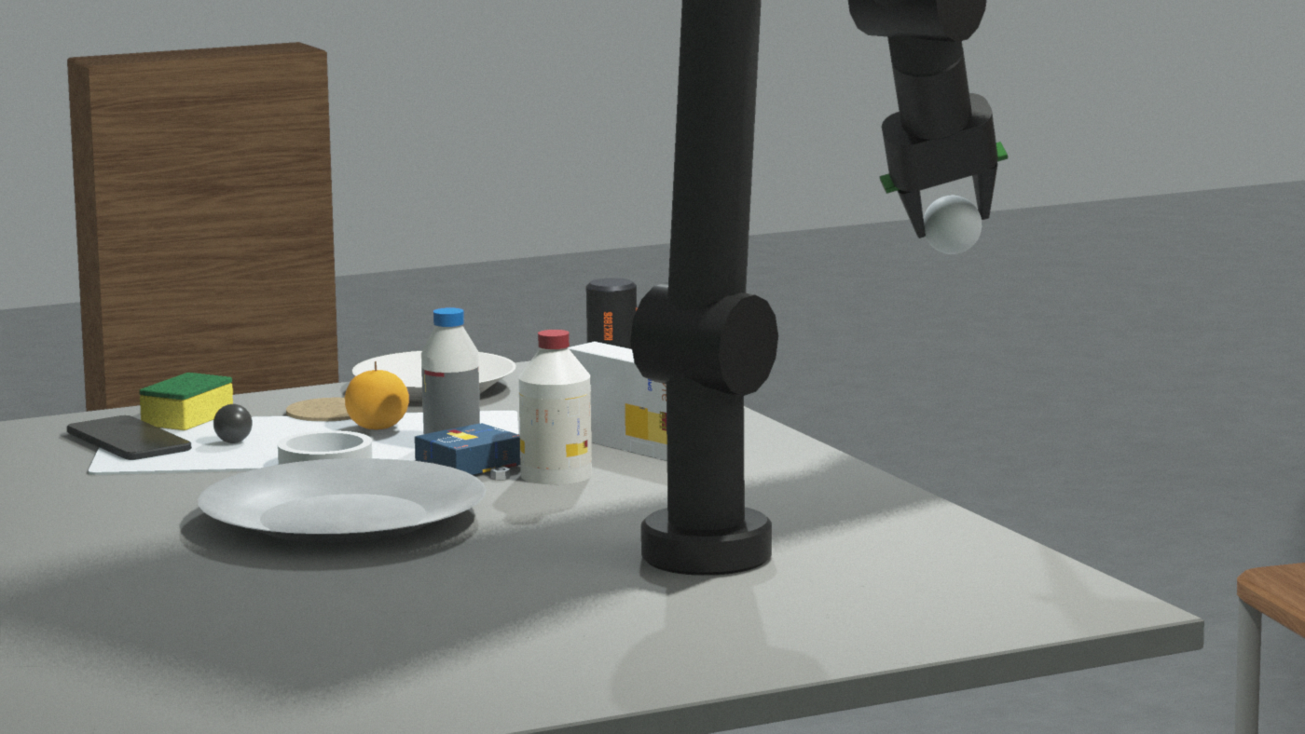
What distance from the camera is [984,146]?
2948 mm

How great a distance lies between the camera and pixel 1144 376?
267.21 inches

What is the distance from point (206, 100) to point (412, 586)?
3343 millimetres

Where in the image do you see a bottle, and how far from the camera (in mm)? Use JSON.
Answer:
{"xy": [449, 374], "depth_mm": 3119}

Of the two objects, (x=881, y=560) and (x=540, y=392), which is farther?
(x=540, y=392)

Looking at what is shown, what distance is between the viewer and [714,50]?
8.740 ft

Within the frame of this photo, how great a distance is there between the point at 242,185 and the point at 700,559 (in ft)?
11.154

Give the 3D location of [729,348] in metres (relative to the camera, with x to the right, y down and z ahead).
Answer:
(0.065, -0.015, 2.683)

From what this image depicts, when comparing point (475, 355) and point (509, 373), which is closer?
point (475, 355)

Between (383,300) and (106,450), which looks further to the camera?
(383,300)

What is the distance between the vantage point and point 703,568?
2.721 metres

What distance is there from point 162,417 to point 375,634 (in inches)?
29.49

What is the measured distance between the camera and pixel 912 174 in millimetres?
2950

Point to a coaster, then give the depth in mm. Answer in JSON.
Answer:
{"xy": [319, 410], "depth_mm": 3305}

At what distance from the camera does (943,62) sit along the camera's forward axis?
2868mm

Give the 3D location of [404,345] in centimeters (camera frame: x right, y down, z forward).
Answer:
(-56.6, -5.0, 718.9)

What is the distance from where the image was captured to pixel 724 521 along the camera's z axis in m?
2.740

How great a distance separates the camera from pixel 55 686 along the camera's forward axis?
2.457m

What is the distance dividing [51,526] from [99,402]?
3.136 metres
